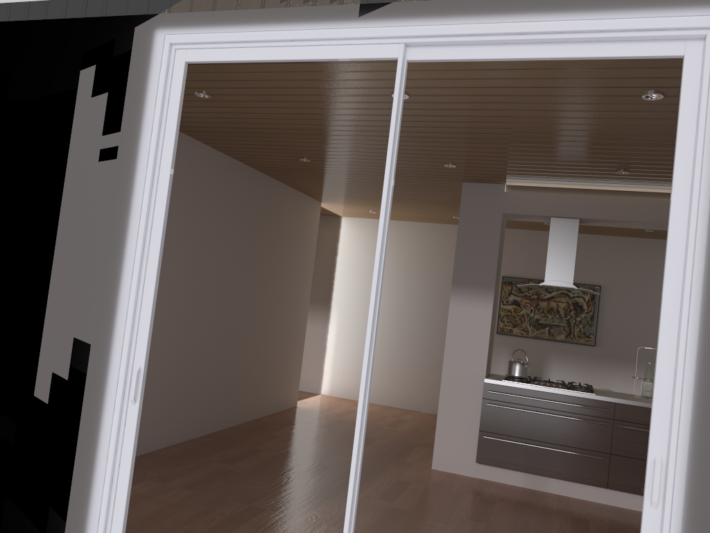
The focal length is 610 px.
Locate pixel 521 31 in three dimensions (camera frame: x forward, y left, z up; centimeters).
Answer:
(234, -63, 89)

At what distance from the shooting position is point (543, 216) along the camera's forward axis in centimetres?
561

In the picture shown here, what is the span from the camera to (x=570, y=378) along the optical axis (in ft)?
26.7

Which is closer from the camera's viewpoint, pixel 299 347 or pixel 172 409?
pixel 172 409

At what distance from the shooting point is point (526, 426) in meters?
5.40

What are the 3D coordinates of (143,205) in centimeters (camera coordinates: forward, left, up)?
(282, 97, 28)

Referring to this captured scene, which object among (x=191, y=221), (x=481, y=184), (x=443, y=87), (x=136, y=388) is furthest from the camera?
(x=481, y=184)

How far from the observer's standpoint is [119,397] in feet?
9.10

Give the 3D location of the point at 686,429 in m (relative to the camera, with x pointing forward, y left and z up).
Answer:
(2.05, -1.10, -0.54)

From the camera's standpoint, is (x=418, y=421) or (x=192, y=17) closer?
(x=192, y=17)

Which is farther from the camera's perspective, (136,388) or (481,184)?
(481,184)

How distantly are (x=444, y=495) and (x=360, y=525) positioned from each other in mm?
1108

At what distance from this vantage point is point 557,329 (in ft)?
27.0

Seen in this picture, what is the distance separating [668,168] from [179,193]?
387 cm

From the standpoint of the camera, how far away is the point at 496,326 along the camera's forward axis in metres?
8.50

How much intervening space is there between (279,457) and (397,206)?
140 inches

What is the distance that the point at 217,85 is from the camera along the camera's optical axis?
3840 millimetres

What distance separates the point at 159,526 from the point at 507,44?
3.25 meters

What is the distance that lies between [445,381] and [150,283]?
3.57 m

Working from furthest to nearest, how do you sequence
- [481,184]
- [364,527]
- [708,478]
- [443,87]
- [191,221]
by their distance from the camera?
[481,184] > [191,221] > [364,527] > [443,87] > [708,478]

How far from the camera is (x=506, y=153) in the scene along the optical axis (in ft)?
15.2

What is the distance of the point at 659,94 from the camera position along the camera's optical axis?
123 inches

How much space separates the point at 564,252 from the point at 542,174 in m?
0.83
